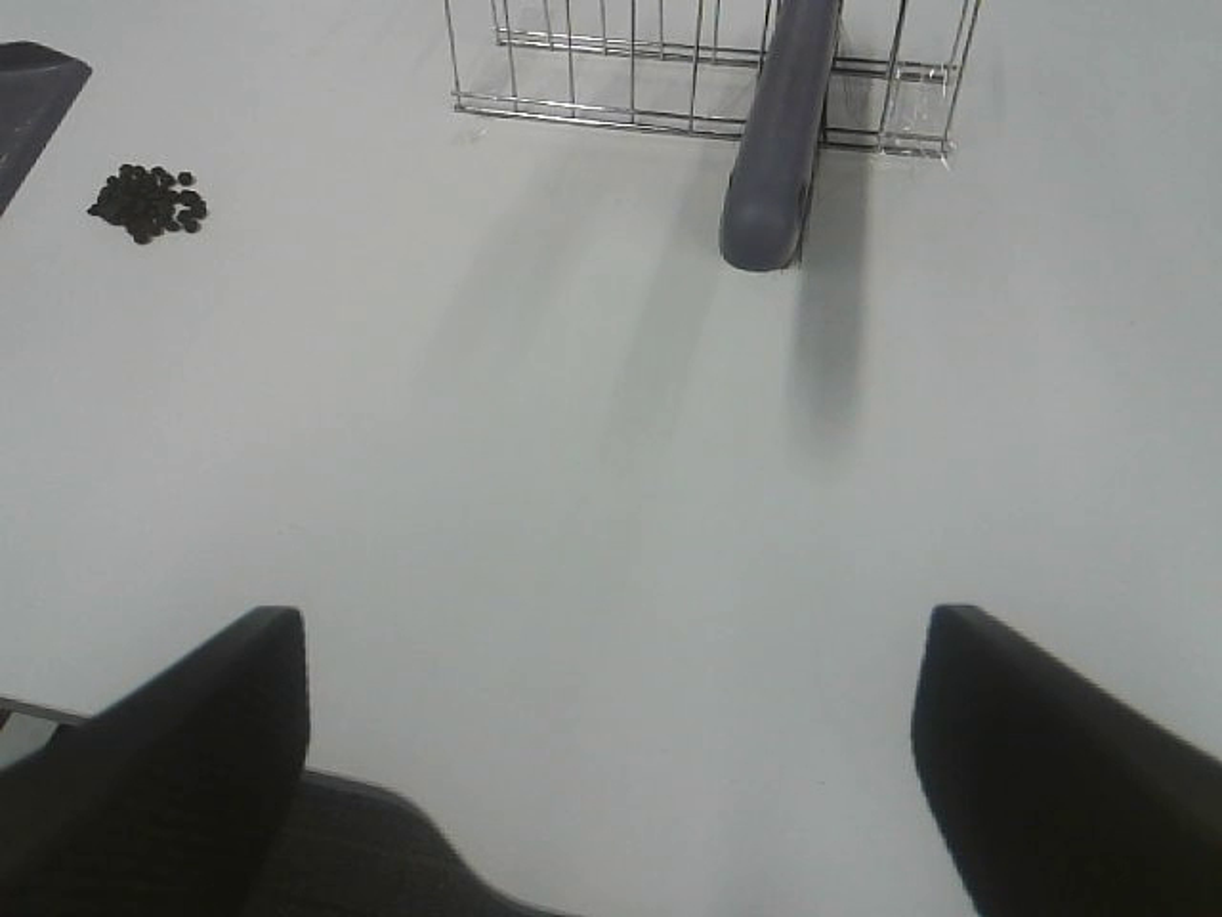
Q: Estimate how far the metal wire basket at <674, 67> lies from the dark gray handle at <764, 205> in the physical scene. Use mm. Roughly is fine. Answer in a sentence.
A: It comes to 335mm.
